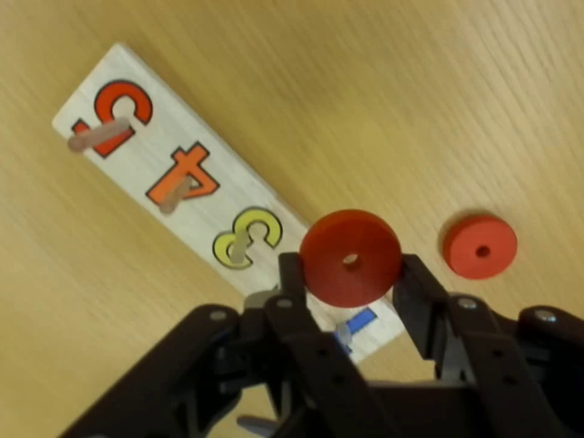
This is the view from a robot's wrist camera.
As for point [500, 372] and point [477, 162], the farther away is point [477, 162].
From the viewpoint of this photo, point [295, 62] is 21.6 cm away.
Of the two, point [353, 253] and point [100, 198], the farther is point [100, 198].
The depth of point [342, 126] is 22.8 cm.
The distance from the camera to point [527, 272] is 26.1 cm.
